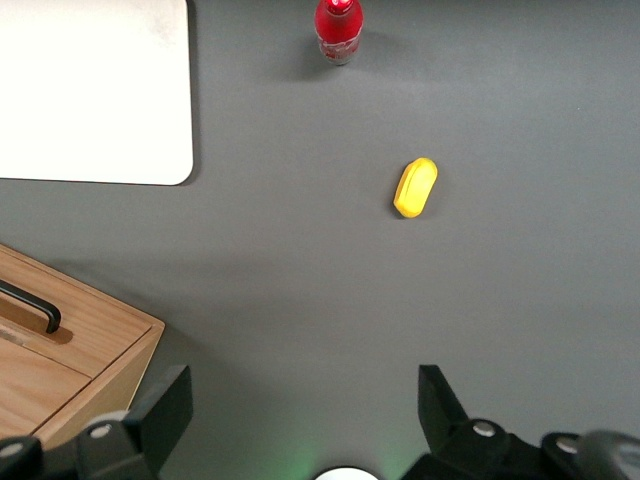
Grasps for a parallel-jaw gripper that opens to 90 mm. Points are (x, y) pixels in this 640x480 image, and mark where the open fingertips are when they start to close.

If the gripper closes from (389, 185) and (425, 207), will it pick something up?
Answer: Yes

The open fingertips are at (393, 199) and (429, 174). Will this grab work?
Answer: No

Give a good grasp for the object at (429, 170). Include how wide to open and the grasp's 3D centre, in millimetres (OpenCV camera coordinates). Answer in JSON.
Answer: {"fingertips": [[393, 177], [430, 194]], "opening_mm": 58, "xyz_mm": [121, -76, 534]}

